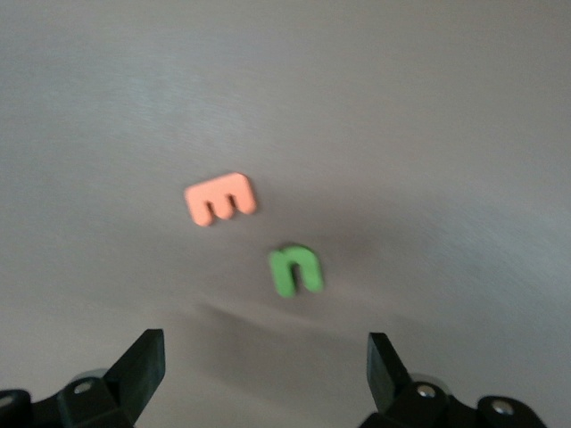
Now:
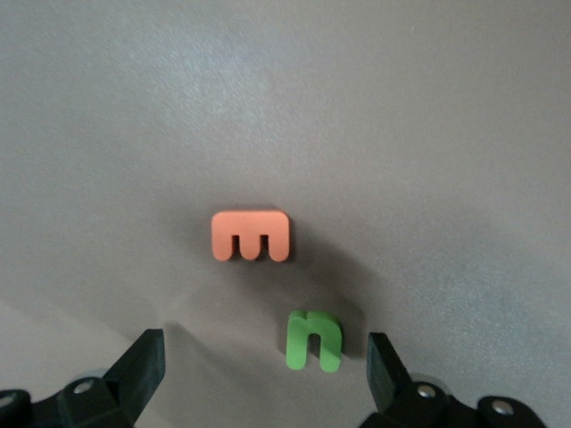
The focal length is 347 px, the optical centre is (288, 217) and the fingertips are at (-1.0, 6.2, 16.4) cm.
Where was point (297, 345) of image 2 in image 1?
[283, 276]
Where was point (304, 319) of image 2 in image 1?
[282, 254]
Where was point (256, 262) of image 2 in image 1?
[231, 220]
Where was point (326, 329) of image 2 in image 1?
[303, 258]
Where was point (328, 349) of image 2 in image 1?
[309, 273]
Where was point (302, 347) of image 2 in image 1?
[287, 276]
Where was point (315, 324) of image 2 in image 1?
[292, 256]
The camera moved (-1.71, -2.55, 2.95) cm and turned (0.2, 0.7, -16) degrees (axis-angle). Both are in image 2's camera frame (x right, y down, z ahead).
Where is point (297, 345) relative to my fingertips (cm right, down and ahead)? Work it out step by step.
Same point in image 1: (283, 276)
Lens distortion: small
With the camera's turn undone = (283, 276) rotated by (-0.2, -0.7, 16) degrees = (263, 273)
Disparity in y = 273 - 345 = -72 px
Pixels from centre = 273 - 217 = 56 px
Depth = (focal length * move down - pixels from centre * move ahead) / disparity = (347 * (-2.55) - 56 * 2.95) / (-72) = (-884.85 - 165.2) / (-72) = -1050.05 / (-72) = 14.6 cm
Right of the camera = (x - centre x) * depth / focal length = (297 - 288) * 14.6 / 347 = 0.4 cm
Down from the camera = (y - centre y) * depth / focal length = (345 - 217) * 14.6 / 347 = 5.4 cm
From the fingertips = (right, down, depth) - fingertips = (0.4, 5.4, 14.6) - (-1.0, 6.2, 16.4) = (1.4, -0.8, -1.8) cm
Is that point where the fingertips would close? yes
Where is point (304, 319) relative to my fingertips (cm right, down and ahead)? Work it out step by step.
Same point in image 1: (282, 254)
Lens distortion: small
With the camera's turn undone = (282, 254) rotated by (-0.2, -0.7, 16) degrees = (268, 252)
Disparity in y = 252 - 319 = -67 px
Pixels from centre = 252 - 217 = 35 px
Depth = (focal length * move down - pixels from centre * move ahead) / disparity = (347 * (-2.55) - 35 * 2.95) / (-67) = (-884.85 - 103.25) / (-67) = -988.1 / (-67) = 14.7 cm
Right of the camera = (x - centre x) * depth / focal length = (304 - 288) * 14.7 / 347 = 0.7 cm
Down from the camera = (y - centre y) * depth / focal length = (319 - 217) * 14.7 / 347 = 4.3 cm
From the fingertips = (right, down, depth) - fingertips = (0.7, 4.3, 14.7) - (-1.0, 6.2, 16.4) = (1.7, -1.9, -1.7) cm
Is that point where the fingertips would close? no
